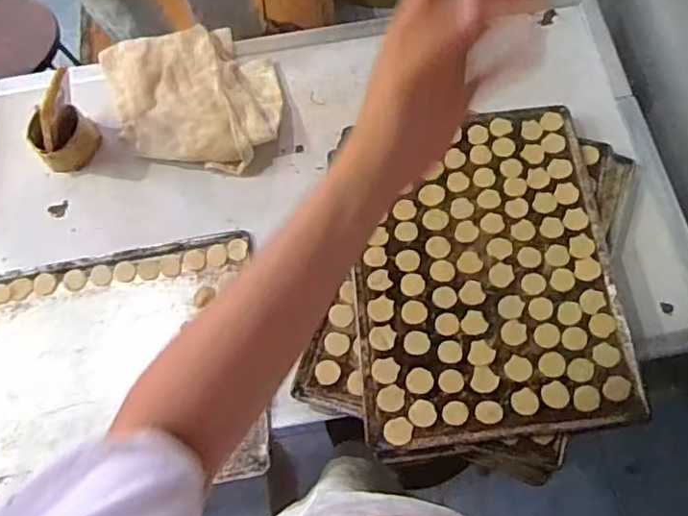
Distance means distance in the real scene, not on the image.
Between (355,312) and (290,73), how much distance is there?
437 millimetres

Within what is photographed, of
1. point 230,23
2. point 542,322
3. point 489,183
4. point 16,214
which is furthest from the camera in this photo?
point 230,23

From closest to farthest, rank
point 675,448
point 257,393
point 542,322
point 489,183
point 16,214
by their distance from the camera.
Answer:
point 257,393 < point 542,322 < point 489,183 < point 16,214 < point 675,448

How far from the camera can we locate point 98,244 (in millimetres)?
906

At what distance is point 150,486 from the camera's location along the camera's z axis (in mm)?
348

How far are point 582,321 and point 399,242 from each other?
25.5 cm

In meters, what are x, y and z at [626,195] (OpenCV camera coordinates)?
(0.398, -0.088, 0.830)

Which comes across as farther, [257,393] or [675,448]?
[675,448]

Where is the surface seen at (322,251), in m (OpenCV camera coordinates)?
(-0.014, -0.004, 0.422)

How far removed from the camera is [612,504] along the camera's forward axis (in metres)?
1.41

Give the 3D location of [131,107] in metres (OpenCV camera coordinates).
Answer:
(-0.321, -0.230, 0.958)

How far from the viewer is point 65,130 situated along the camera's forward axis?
0.92 meters

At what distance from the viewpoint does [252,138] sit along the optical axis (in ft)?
2.91

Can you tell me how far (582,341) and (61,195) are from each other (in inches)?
30.20

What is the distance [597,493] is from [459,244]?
0.96 meters

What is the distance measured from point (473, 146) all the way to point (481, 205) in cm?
9.2

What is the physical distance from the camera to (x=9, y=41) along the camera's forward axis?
1.40 meters

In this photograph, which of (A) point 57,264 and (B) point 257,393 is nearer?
(B) point 257,393

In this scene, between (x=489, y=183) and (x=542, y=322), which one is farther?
(x=489, y=183)

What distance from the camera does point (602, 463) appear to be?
1415 millimetres

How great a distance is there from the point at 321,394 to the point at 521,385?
0.24 metres

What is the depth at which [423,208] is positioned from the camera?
83.1cm

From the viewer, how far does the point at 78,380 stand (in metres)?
0.83
